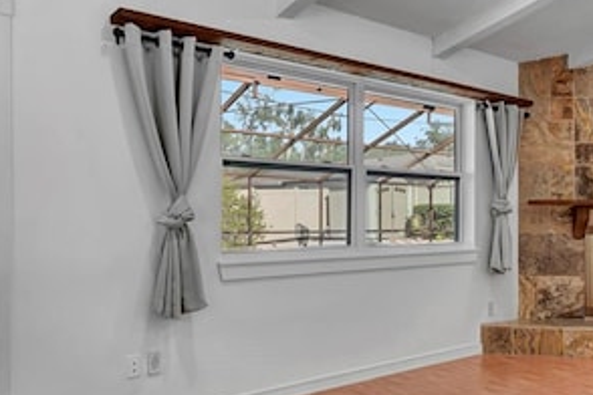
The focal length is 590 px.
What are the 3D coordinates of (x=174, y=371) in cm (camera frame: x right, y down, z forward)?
(-68, 99, 331)

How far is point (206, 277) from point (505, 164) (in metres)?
2.94

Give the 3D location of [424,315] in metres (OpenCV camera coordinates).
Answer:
(1.03, 0.94, 4.58)

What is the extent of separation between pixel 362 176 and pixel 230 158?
110 centimetres

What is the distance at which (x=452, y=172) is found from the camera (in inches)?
195

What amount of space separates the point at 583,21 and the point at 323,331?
323 cm

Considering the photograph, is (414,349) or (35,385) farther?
(414,349)

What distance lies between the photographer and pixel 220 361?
11.4ft

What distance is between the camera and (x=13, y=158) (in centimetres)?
287

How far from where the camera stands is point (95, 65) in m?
3.11

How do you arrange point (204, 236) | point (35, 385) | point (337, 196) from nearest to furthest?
point (35, 385), point (204, 236), point (337, 196)

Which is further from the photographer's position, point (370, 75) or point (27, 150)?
point (370, 75)

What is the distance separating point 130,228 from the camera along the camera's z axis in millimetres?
3174

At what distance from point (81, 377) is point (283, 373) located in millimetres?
1268

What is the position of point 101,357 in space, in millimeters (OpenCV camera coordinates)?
(-1004, 839, 3075)

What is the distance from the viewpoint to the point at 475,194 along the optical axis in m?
4.97

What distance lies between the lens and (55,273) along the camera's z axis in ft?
9.70

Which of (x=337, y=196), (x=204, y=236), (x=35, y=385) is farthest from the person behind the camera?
(x=337, y=196)

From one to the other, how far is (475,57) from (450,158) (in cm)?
90

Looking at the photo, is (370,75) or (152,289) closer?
(152,289)

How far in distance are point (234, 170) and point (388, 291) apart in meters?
1.52

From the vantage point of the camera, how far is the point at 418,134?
15.6 ft

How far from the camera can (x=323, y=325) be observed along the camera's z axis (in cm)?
396
